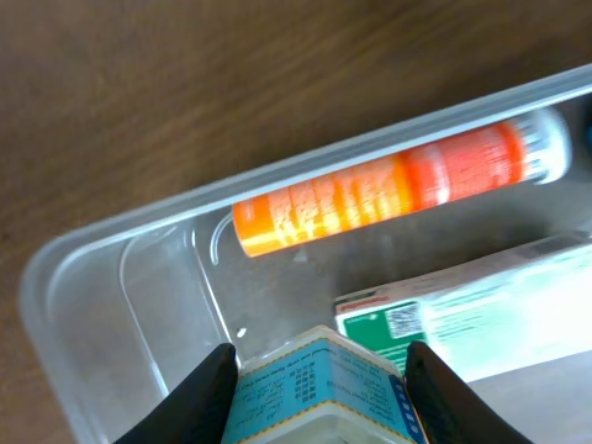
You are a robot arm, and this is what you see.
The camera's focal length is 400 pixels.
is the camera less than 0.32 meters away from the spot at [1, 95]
yes

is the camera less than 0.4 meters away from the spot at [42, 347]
yes

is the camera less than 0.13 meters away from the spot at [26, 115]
no

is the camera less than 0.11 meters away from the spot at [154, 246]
no

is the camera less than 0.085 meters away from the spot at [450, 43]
no

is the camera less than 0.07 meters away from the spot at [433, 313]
no

